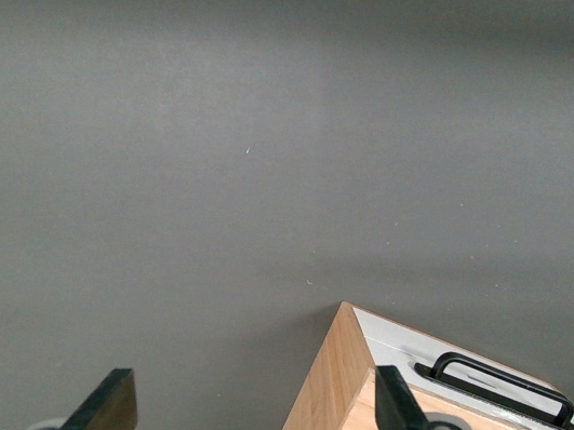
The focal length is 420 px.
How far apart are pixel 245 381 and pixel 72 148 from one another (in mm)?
416

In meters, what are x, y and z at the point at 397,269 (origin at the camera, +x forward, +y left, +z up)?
(0.595, -0.157, -0.078)

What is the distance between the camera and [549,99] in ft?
1.85

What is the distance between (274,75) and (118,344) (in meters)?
0.45

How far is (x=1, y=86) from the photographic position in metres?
0.56

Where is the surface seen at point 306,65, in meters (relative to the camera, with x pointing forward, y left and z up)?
(0.558, -0.025, 0.195)

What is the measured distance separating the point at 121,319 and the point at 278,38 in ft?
1.48

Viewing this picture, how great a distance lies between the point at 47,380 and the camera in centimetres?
62.0

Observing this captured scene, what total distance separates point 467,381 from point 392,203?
0.800 feet

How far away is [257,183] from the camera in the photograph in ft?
1.90

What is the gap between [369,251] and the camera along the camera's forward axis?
0.59 m

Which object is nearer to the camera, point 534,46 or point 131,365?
point 534,46

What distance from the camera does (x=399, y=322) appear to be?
0.61m

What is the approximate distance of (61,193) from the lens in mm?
582

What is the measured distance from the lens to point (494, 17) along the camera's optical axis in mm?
549

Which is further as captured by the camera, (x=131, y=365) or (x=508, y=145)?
(x=131, y=365)
